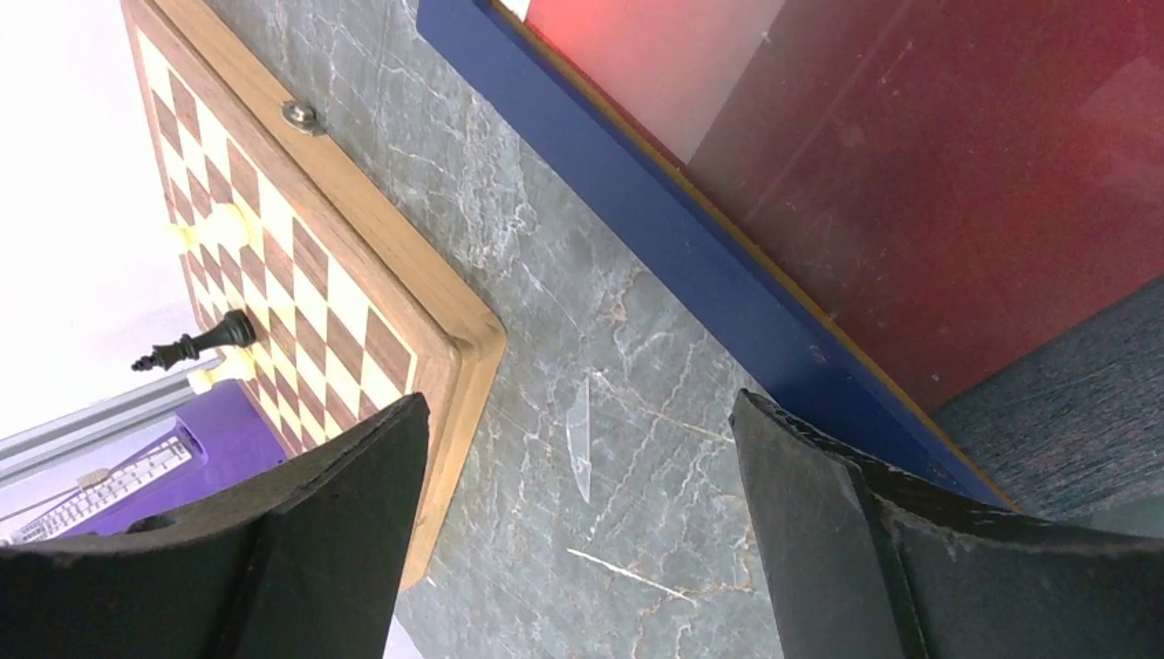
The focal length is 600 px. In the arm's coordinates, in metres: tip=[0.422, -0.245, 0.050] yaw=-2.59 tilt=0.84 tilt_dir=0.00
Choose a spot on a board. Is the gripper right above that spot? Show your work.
Board: at (369, 339)
Spot straight below the gripper: (672, 351)
Error right in the image ≈ -0.139 m
Error up in the image ≈ -0.037 m, ignoring height (the point only appears above the landing spot because of the viewpoint)
Image right, in the arm's axes = (cos(yaw), sin(yaw)) = (cos(-2.59), sin(-2.59)) = (-0.852, -0.524)
Image up, in the arm's axes = (-sin(yaw), cos(yaw)) = (0.524, -0.852)
Move = error right * image right + error up * image up = -0.139 * (-0.852, -0.524) + (-0.037) * (0.524, -0.852) = (0.099, 0.104) m
Goal = tip + move = (0.422, -0.245) + (0.099, 0.104) = (0.521, -0.141) m
Distance to move = sqrt(0.099^2 + 0.104^2) = 0.144 m
Lined up (within 0.02 m)? 0.144 >= 0.02, so no
